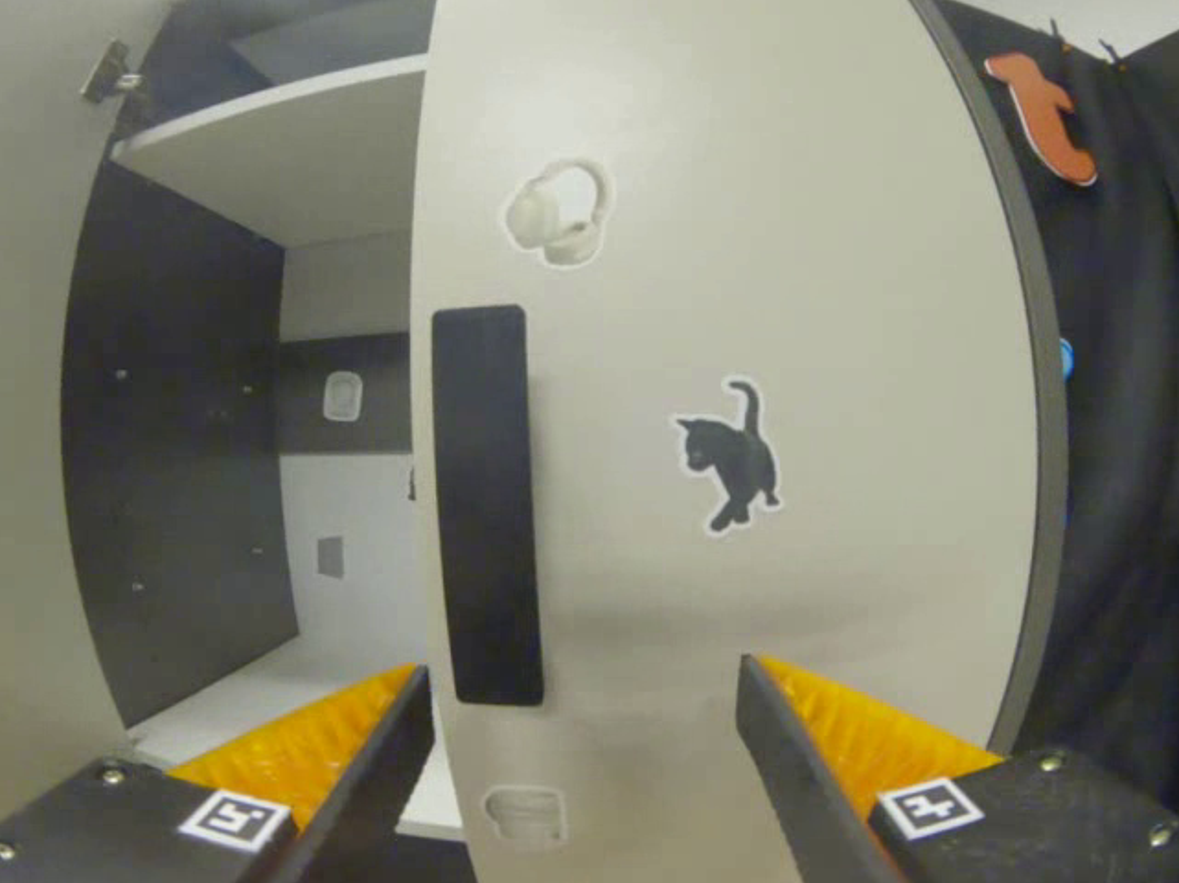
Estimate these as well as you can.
Q1. Which side of the black cat sticker @ (725, 451), right or left in the camera view, faces away from the long black bar handle @ (479, 332)?
Options: right | left
A1. right

Q2. Camera's view: is rightward or leftward the way to push the long black bar handle @ (479, 332) so it ends up touching the black cat sticker @ (725, 451)?
Options: leftward | rightward
A2. rightward

Q3. After a quarter turn clockwise of the image, which of the headphone sticker @ (552, 216) or the black cat sticker @ (725, 451) lies closer to the right edge?
Options: the black cat sticker | the headphone sticker
A3. the headphone sticker

Q4. Compared with the headphone sticker @ (552, 216), does the black cat sticker @ (725, 451) have more room between it and the photo's bottom edge?
Options: no | yes
A4. no

